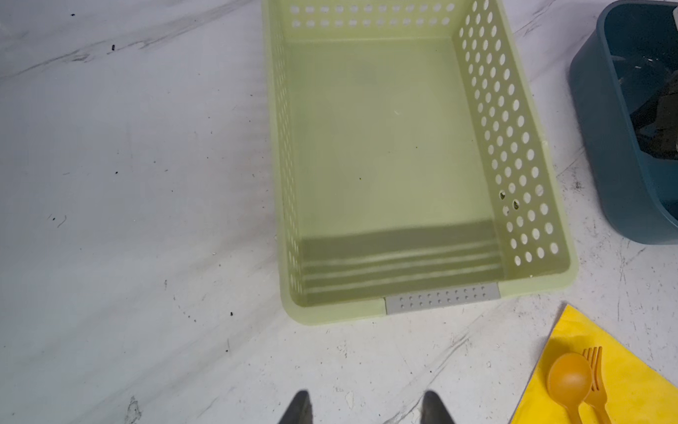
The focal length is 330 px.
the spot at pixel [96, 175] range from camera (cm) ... 32
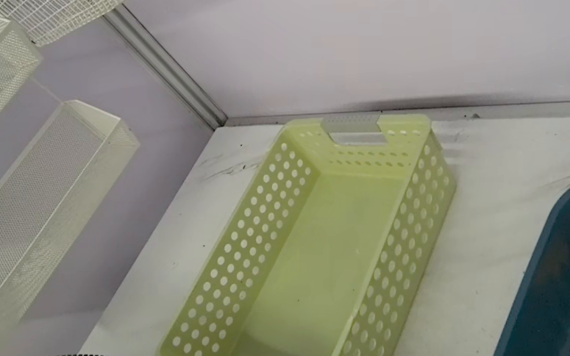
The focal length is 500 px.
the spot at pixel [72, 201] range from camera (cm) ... 64
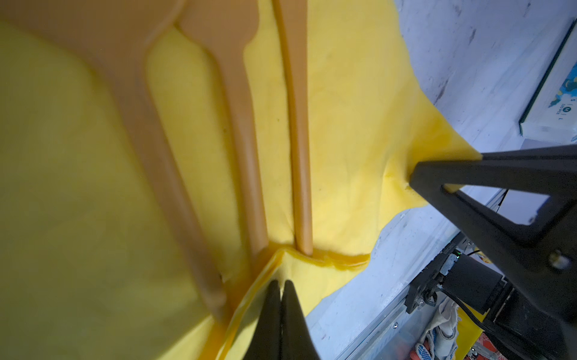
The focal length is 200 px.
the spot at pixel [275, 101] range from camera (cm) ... 7
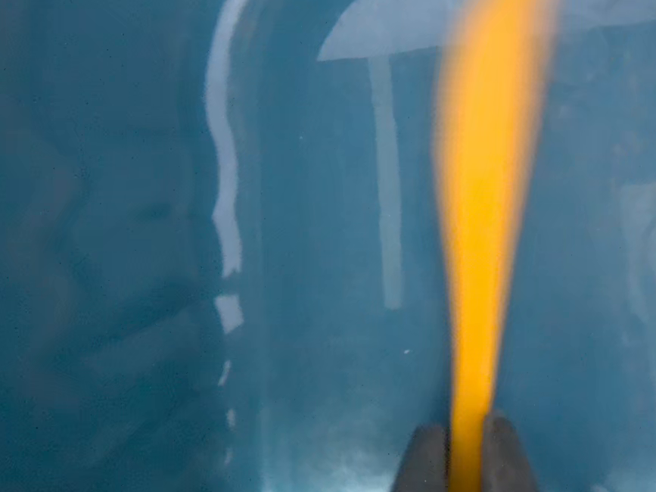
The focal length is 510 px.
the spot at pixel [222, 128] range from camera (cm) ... 10
